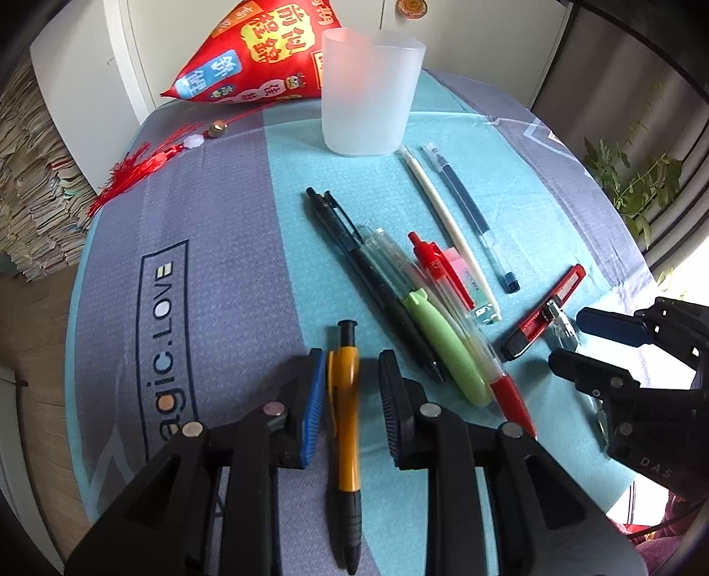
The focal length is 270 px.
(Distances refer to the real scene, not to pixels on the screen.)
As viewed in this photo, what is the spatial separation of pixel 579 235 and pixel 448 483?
0.250 metres

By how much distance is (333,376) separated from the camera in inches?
4.54

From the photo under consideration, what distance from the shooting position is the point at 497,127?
249 mm

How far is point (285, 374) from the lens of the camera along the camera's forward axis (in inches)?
4.81

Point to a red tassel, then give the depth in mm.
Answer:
(138, 169), 168 mm

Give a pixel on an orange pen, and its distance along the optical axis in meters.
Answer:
(346, 426), 0.108 meters

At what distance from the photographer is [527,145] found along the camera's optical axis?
24.3 centimetres

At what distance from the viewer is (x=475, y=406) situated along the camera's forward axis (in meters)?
0.114

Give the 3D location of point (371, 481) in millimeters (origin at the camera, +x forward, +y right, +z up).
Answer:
(102, 7, -88)

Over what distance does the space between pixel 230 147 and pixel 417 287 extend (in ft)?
0.638

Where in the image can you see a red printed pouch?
(262,53)

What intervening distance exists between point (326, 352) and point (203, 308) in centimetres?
7.3

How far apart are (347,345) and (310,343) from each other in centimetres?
1.9

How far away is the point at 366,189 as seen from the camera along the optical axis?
180 mm

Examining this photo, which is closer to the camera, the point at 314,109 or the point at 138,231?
the point at 138,231

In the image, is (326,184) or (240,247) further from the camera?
(326,184)

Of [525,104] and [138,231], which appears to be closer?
[138,231]

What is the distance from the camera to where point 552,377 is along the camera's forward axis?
0.127 m

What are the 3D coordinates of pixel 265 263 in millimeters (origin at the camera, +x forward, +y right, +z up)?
(148, -51, 14)

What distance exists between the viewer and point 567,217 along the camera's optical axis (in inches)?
7.64
